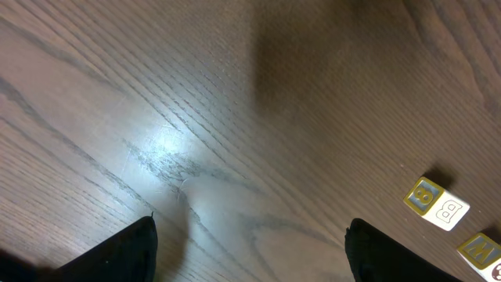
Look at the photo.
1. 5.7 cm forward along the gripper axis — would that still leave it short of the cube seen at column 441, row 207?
yes
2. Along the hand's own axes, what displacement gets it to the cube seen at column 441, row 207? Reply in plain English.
It's 15.8 cm right, 7.0 cm down and 9.3 cm forward in the gripper's frame.
